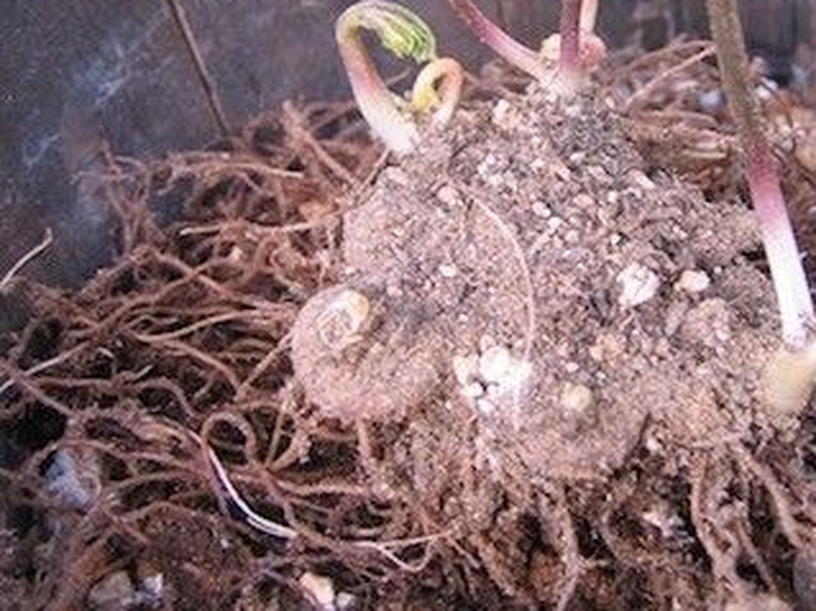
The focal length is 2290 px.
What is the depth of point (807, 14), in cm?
57.3
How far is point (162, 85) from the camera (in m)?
0.49
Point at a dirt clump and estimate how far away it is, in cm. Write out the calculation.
Pixel: (538, 300)
Opposite edges: (318, 295), (773, 310)
Span in the image = √((773 - 318)² + (310 - 295)²) = 455 px
Real span ≈ 8.7 cm
Depth = focal length × real span / span in the image = 2290 × 8.7 / 455 = 43.8 cm
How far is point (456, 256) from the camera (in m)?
0.44
